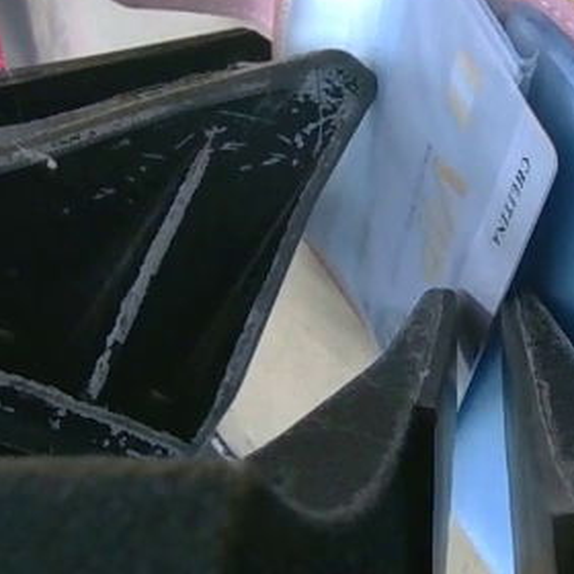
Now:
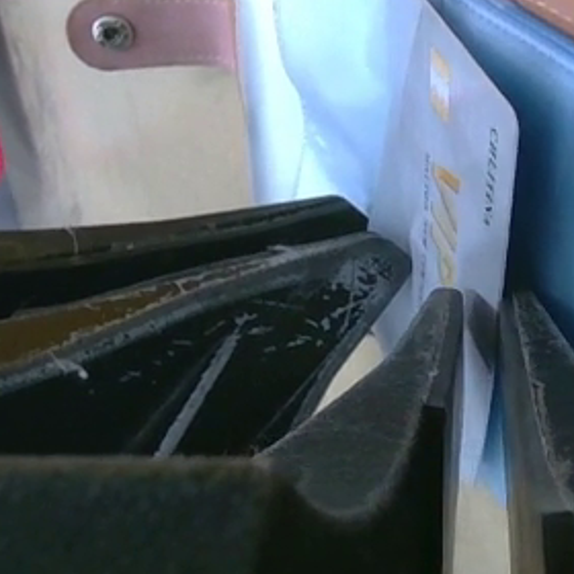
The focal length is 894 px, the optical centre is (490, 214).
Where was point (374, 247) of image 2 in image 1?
moved
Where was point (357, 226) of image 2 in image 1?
moved
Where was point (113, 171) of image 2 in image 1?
hidden
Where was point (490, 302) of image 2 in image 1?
moved
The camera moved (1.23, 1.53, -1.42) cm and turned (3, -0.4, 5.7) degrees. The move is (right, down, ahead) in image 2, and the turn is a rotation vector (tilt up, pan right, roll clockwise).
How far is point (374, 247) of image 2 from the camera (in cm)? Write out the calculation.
Match in image 1: it moved, so can't triangulate
Depth by eye ~ 17.2 cm
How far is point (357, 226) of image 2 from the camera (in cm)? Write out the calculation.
Match in image 1: it moved, so can't triangulate
Depth by eye ~ 18.7 cm
